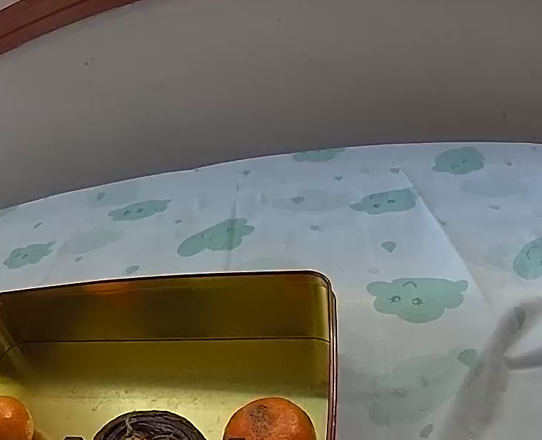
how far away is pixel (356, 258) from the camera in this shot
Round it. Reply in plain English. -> Along the camera's viewing axis, pixel (356, 258) is 32 centimetres out.
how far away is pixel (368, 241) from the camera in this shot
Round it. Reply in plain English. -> The camera is separated from pixel (368, 241) by 34 centimetres.
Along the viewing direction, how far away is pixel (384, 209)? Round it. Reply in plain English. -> The range from the camera to pixel (384, 209) is 38 centimetres.
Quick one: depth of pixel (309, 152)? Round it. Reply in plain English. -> The distance from the camera to pixel (309, 152) comes out to 50 centimetres.
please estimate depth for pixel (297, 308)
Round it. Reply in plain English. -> The z-distance from the camera to pixel (297, 308) is 24 centimetres.
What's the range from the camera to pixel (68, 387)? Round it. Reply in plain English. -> Seen from the camera, pixel (68, 387) lies at a depth of 24 centimetres.
